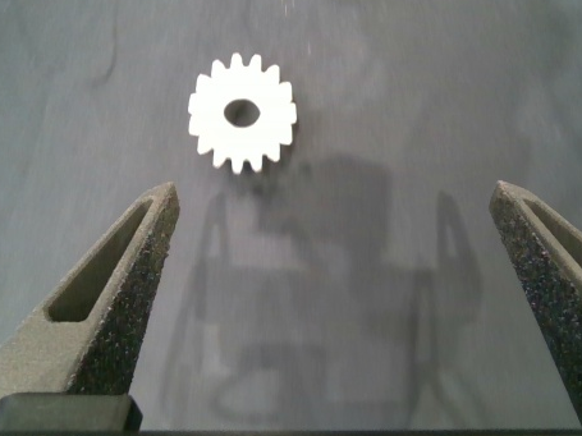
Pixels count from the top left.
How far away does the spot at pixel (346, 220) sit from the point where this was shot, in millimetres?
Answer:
186 mm
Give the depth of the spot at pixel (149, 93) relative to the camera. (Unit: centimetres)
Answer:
18.6 cm
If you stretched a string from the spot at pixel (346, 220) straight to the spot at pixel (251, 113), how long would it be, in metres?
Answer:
0.062 m
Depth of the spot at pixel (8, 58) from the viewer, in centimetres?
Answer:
18.9 cm
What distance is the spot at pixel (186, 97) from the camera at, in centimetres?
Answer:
18.5 cm
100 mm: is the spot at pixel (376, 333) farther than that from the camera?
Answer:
Yes
